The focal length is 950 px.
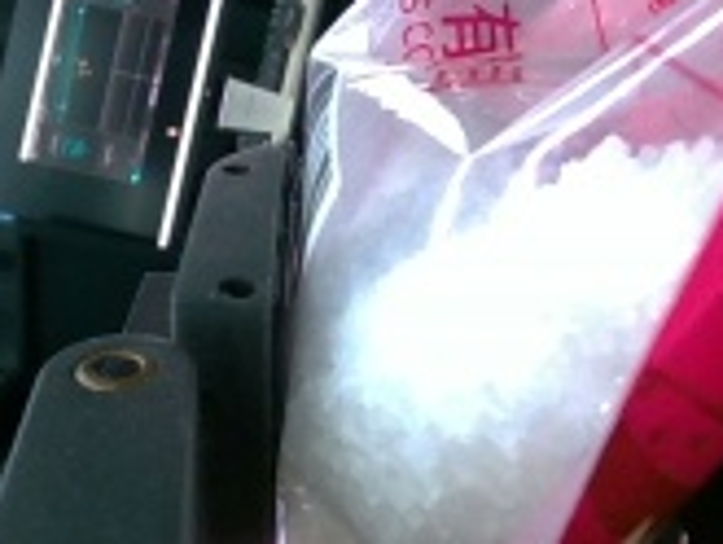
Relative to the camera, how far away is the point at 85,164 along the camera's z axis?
5.566ft

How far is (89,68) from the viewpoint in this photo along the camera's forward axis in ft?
5.479

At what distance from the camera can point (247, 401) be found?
3.24 inches

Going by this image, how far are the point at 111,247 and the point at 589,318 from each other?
69.12 inches

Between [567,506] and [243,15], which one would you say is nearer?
[567,506]

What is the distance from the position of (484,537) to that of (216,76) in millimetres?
1690

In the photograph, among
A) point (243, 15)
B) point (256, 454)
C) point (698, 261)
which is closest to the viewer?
point (698, 261)

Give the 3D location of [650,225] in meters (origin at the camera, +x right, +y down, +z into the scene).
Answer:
(0.018, -0.003, 0.061)

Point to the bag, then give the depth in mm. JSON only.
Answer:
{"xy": [554, 278], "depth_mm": 65}

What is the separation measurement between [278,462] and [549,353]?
0.094ft

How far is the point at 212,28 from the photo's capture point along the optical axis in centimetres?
168.0

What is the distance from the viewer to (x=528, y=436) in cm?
6.6

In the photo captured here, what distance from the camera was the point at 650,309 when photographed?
60 millimetres

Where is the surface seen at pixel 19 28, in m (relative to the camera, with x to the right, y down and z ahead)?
(-0.605, -0.431, 1.650)

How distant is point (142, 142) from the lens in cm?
170.0

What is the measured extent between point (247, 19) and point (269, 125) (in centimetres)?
40.8

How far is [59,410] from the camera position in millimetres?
70
